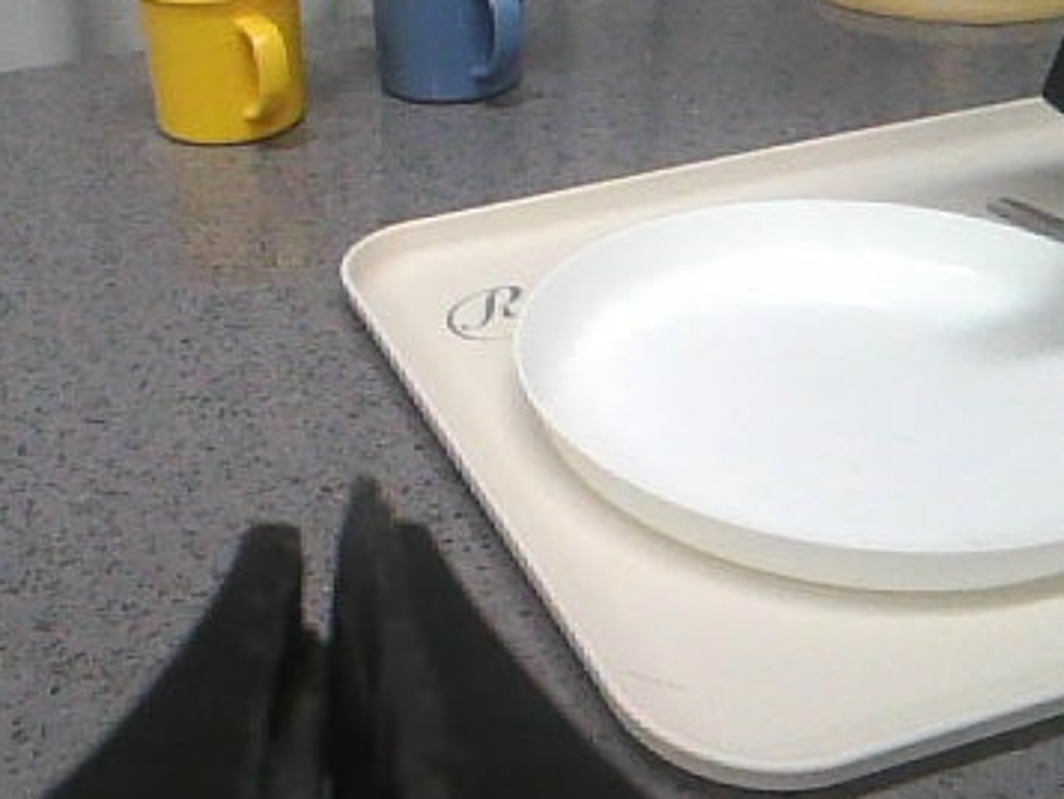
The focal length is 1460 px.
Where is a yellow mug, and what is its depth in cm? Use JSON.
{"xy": [219, 4], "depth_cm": 59.9}
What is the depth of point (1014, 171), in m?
0.547
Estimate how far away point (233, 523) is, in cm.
39.2
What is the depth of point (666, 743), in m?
0.299
